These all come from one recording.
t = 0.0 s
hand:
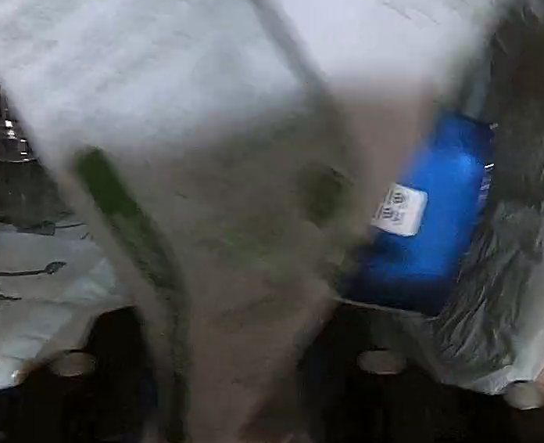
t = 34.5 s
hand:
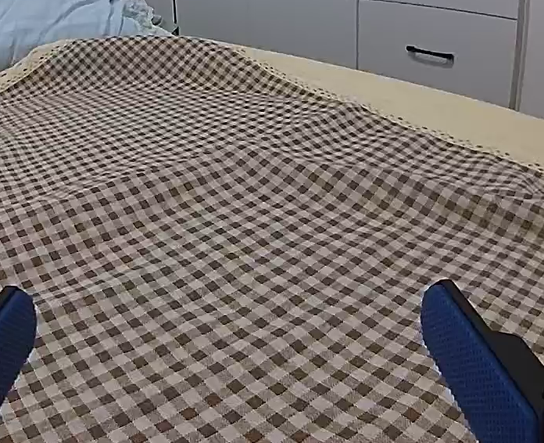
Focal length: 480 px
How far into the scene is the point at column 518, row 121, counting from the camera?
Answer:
50.0 cm
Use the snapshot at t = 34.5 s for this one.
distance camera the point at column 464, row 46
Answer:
95.1 cm
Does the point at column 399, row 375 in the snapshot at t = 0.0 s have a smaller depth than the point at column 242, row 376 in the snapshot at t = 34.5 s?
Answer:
yep
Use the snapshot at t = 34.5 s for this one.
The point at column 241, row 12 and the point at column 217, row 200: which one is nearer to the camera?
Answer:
the point at column 217, row 200
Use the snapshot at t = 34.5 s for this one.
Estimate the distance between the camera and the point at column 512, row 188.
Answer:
33.4 cm
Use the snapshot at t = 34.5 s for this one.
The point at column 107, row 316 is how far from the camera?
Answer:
24.8 cm
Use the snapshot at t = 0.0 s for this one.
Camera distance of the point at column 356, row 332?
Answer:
8.8 cm
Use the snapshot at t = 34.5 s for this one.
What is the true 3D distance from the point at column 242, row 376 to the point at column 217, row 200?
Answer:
16.2 cm
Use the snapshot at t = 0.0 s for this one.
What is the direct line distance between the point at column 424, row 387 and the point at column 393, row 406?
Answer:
0.8 cm
